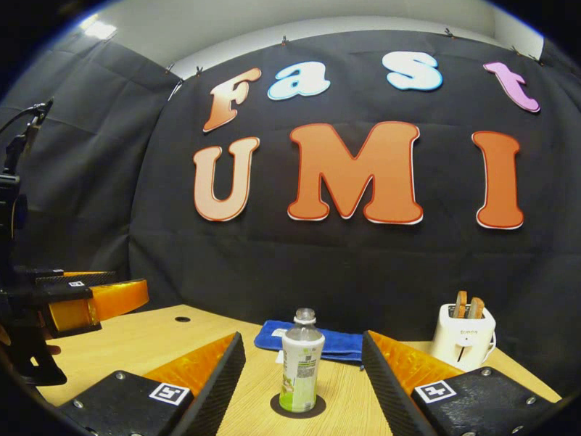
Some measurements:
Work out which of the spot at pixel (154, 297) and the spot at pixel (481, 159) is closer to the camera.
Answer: Looks like the spot at pixel (481, 159).
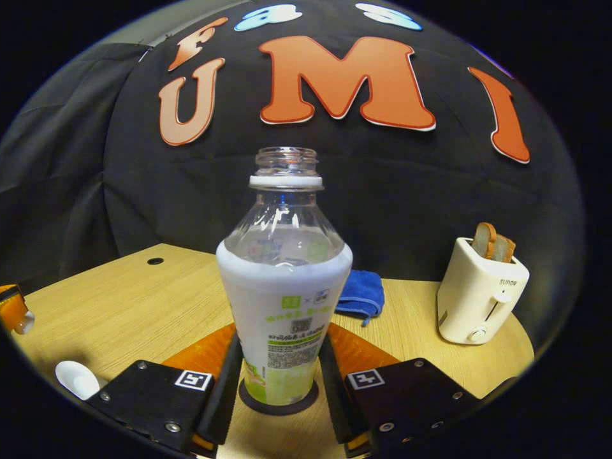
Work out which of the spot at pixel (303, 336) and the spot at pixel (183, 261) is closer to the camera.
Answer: Looks like the spot at pixel (303, 336).
